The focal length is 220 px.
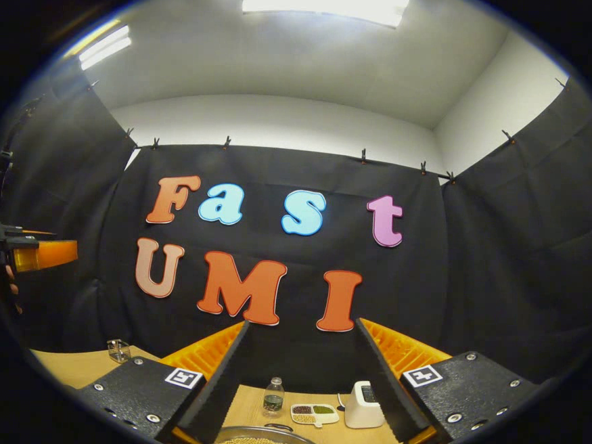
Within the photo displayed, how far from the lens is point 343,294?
0.759 meters

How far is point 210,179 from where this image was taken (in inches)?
36.74

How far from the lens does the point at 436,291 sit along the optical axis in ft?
2.515

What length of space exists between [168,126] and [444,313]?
282.4 cm

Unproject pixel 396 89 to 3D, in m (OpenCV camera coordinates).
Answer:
(0.985, -1.543, 1.706)

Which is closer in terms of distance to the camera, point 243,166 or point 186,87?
point 243,166

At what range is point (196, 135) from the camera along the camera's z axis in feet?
6.227

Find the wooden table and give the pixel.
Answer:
[71, 365]

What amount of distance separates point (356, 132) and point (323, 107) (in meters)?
0.485

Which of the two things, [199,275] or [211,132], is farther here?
[211,132]

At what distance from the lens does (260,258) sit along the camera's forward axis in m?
0.809

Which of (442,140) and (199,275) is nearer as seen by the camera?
(199,275)

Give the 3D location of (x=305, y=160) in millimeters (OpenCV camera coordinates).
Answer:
(42, -311, 961)

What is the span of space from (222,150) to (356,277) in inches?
34.65

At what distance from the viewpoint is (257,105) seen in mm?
2018

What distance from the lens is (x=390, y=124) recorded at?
2003 millimetres

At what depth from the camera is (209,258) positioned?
81.3 cm

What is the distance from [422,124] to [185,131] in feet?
8.496
